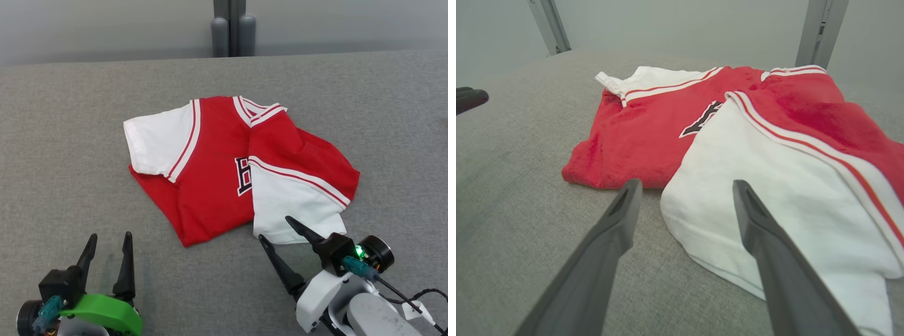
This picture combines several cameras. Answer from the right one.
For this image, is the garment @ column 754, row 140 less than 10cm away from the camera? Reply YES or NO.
NO
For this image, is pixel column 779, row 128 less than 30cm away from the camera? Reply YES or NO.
YES
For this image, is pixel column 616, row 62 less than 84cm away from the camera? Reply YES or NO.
YES
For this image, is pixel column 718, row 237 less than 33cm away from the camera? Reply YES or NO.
YES
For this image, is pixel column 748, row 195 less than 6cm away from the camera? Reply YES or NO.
NO
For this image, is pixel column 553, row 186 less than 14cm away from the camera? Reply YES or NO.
NO
